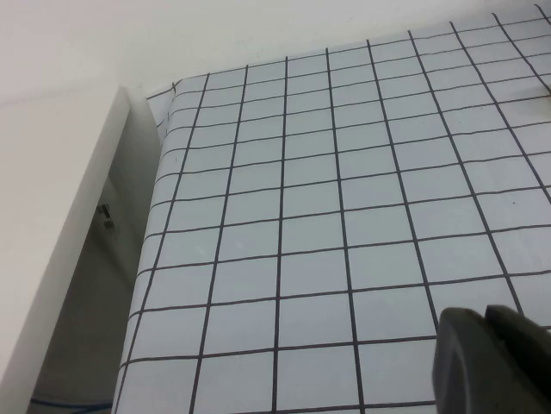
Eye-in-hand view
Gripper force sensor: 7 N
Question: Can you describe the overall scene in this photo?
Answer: A light surface marked with dark crossing lines fills most of the view, with a plain pale wall behind it. A white surface runs along the left side across a narrow gap, and part of a dark gripper shows at the lower right.

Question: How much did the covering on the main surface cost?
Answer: The photo can't show that.

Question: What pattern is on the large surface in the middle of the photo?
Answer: A grid of dark lines

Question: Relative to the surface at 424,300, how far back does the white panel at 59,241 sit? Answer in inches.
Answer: 4.1 in

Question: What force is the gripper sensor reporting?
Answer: The gripper force sensor reports 7 N.

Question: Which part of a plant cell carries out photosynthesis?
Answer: The chloroplast

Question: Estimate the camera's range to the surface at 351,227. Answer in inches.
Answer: 15.6 in

